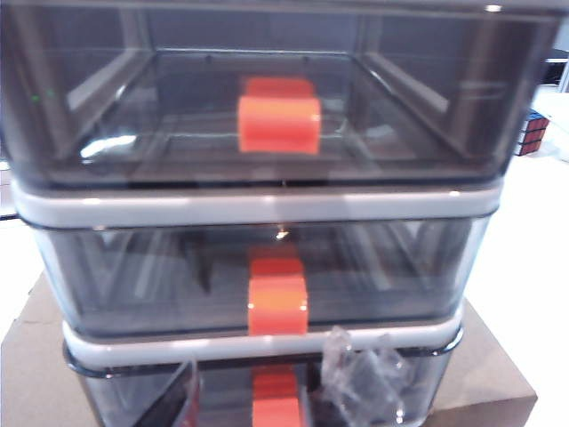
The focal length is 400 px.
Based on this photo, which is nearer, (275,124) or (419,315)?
(275,124)

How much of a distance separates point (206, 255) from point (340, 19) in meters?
0.070

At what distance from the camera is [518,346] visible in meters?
0.318

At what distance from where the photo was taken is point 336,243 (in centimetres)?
11.9

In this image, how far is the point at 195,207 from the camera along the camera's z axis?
105 mm

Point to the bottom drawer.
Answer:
(400, 391)

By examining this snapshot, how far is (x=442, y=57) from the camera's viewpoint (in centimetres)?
9.9

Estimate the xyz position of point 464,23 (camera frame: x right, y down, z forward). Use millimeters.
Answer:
(40, -45, 95)

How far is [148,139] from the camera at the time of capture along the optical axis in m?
0.099

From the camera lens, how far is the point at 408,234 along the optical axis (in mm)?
121

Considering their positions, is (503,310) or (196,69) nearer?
(196,69)

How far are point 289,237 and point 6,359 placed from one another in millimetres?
153

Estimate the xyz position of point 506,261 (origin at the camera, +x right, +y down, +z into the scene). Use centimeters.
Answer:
(22.0, 4.9, 41.7)

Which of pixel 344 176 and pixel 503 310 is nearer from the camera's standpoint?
pixel 344 176

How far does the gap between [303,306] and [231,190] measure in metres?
0.036

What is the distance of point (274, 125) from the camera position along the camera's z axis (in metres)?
0.090

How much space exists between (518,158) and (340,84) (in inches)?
26.69

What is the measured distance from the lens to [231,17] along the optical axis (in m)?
0.087
